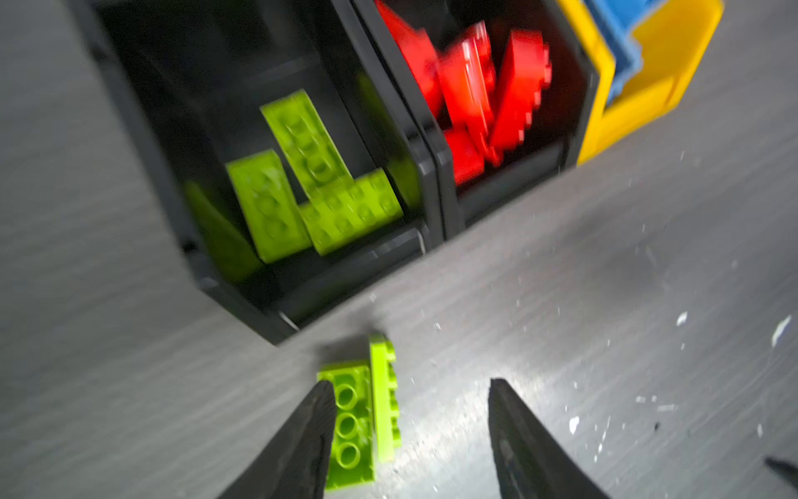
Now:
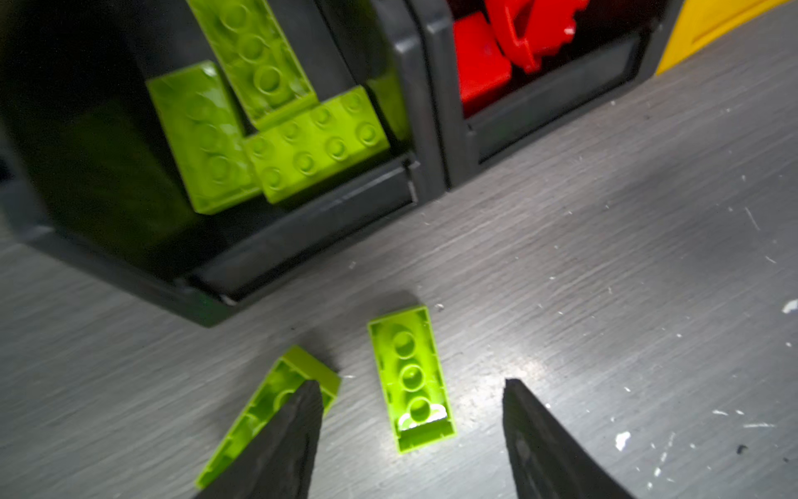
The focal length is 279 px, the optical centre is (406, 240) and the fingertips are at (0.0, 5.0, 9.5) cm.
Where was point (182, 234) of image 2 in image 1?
[254, 275]
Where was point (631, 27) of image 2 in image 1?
[557, 137]
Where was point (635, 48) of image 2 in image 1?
[561, 149]
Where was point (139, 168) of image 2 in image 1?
[222, 227]
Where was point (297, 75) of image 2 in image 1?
[337, 162]
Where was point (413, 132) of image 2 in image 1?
[425, 211]
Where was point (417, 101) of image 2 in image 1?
[430, 196]
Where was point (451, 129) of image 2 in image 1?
[450, 210]
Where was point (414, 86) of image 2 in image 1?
[429, 188]
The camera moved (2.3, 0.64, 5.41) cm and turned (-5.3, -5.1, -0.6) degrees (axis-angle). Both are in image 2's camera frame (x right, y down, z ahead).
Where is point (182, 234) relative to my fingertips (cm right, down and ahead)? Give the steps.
Match in image 1: (254, 275)
Lens distortion: small
Without the rotation = (254, 275) rotated by (5.3, 5.1, 0.6) degrees = (285, 247)
Parallax in x = 285 - 182 = 103 px
Pixels from centre = 285 - 406 = -121 px
Depth = (focal length * move right - pixels from centre * move ahead) / parallax = (279 * 2.3 - (-121) * 5.41) / 103 = (641.7 - (-654.61)) / 103 = 1296.31 / 103 = 12.6 cm
Right of the camera = (x - centre x) * depth / focal length = (182 - 406) * 12.6 / 279 = -10.1 cm
Down from the camera = (y - centre y) * depth / focal length = (234 - 240) * 12.6 / 279 = -0.3 cm
From the fingertips = (right, down, depth) - fingertips = (-10.1, -0.3, 12.6) - (0.0, 5.0, 9.5) = (-10.1, -5.3, 3.1) cm
Between the fingers? no
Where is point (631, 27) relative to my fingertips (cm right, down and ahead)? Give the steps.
Match in image 1: (557, 137)
Lens distortion: small
Without the rotation = (557, 137) rotated by (5.3, 5.1, 0.6) degrees = (599, 102)
Parallax in y = 102 - 27 = 75 px
Pixels from centre = 102 - 240 = -138 px
Depth = (focal length * move down - pixels from centre * move ahead) / parallax = (279 * 0.64 - (-138) * 5.41) / 75 = (178.56 - (-746.58)) / 75 = 925.14 / 75 = 12.3 cm
Right of the camera ~ 10.0 cm
Down from the camera ~ -8.8 cm
From the fingertips = (right, down, depth) - fingertips = (10.0, -8.8, 12.3) - (0.0, 5.0, 9.5) = (10.0, -13.8, 2.8) cm
Between the fingers? no
